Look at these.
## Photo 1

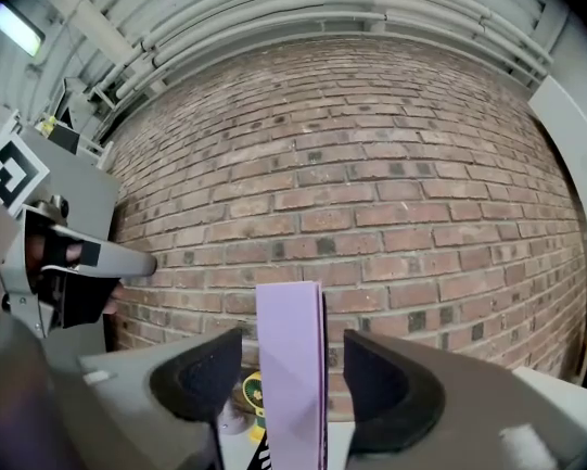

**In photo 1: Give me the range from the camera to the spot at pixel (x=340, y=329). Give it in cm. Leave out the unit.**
29.4

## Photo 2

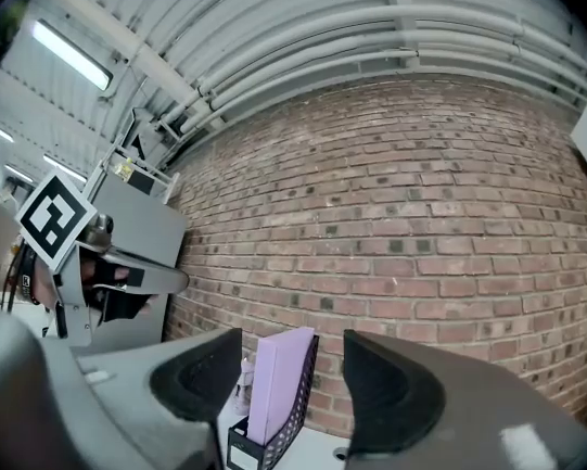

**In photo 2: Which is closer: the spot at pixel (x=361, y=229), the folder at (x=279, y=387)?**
folder at (x=279, y=387)

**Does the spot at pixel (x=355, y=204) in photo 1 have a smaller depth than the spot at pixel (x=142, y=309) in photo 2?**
no

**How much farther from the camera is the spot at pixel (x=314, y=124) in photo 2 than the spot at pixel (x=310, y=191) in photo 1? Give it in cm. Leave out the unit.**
44.0

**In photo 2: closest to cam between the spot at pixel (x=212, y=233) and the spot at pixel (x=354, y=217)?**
spot at pixel (x=354, y=217)

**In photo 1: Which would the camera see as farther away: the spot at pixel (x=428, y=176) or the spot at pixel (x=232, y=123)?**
spot at pixel (x=232, y=123)

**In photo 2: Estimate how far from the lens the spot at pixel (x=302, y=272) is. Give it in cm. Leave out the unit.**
52.8

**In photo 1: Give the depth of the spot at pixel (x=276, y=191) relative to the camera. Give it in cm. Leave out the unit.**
40.2

